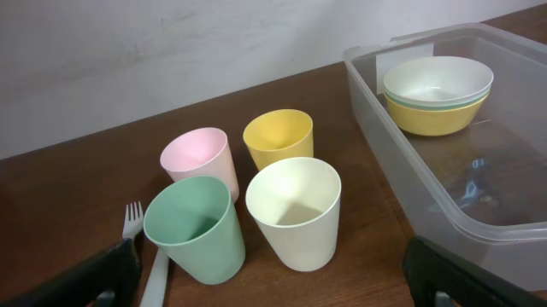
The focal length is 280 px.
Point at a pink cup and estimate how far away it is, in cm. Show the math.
Position in the image: (197, 156)
Edges: (168, 145), (233, 167)
Apparent size = √((233 - 168)² + (167 - 145)²) = 69 px
Real size ≈ 8.0 cm
Distance from the camera = focal length · real size / apparent size = 280 · 8.0 / 69 = 32.5 cm
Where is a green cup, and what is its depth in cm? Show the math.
Position in the image: (192, 229)
Edges: (163, 190), (243, 262)
Apparent size = √((243 - 163)² + (262 - 190)²) = 108 px
Real size ≈ 10.2 cm
Distance from the camera = focal length · real size / apparent size = 280 · 10.2 / 108 = 26.4 cm
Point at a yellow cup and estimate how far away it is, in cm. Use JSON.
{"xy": [278, 133], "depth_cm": 33.6}
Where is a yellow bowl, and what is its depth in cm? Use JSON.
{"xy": [430, 123], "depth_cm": 32.2}
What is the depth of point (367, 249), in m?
0.259
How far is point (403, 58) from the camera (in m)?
0.392
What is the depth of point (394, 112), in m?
0.353
